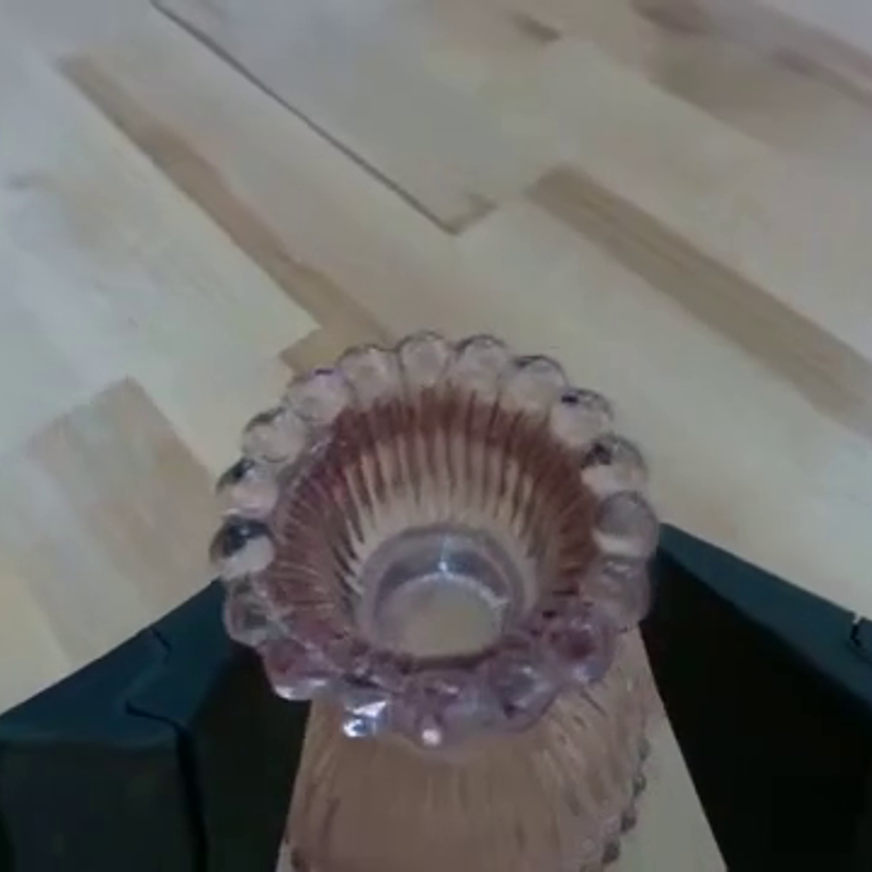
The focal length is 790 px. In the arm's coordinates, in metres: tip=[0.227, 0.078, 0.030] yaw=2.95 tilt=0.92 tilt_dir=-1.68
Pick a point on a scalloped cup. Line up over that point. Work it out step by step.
Scalloped cup: pixel (432, 548)
Going straight down, the gripper lands at: (495, 564)
Error right in the picture ≈ -0.008 m
Error up in the picture ≈ -0.003 m
Picture right, in the arm's axes = (cos(yaw), sin(yaw)) = (cos(2.95), sin(2.95)) = (-0.982, 0.190)
Picture up, in the arm's axes = (-sin(yaw), cos(yaw)) = (-0.190, -0.982)
Move = error right × picture right + error up × picture up = -0.008 × (-0.982, 0.190) + (-0.003) × (-0.190, -0.982) = (0.008, 0.001) m
Target = tip + move = (0.227, 0.078) + (0.008, 0.001) = (0.235, 0.079) m
Length of the move = √(0.008² + 0.001²) = 0.008 m
Lined up before the move (within 0.02 m)? 0.008 < 0.02, so yes
